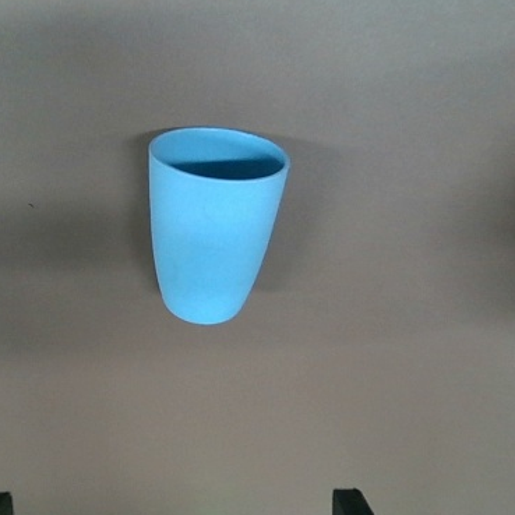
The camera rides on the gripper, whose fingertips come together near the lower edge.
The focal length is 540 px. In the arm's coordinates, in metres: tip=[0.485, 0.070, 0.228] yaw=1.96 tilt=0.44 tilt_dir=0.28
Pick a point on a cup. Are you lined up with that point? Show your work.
Cup: pixel (215, 229)
Spot straight below the gripper: (201, 252)
Gap right in the picture ≈ 0.008 m
Gap up in the picture ≈ 0.015 m
Picture right, in the arm's axes = (cos(yaw), sin(yaw)) = (cos(1.96), sin(1.96)) = (-0.379, 0.925)
Picture up, in the arm's axes = (-sin(yaw), cos(yaw)) = (-0.925, -0.379)
Move = gap right × picture right + gap up × picture up = 0.008 × (-0.379, 0.925) + 0.015 × (-0.925, -0.379) = (-0.017, 0.002) m
Target = tip + move = (0.485, 0.070) + (-0.017, 0.002) = (0.468, 0.072) m
Length of the move = √((-0.017)² + 0.002²) = 0.017 m
Lined up (within 0.02 m)? 0.017 < 0.02, so yes
